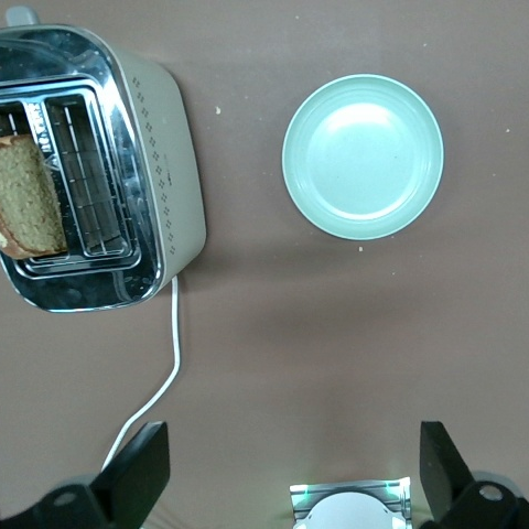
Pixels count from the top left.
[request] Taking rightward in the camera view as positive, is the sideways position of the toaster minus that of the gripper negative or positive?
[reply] negative
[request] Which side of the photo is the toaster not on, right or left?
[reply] right
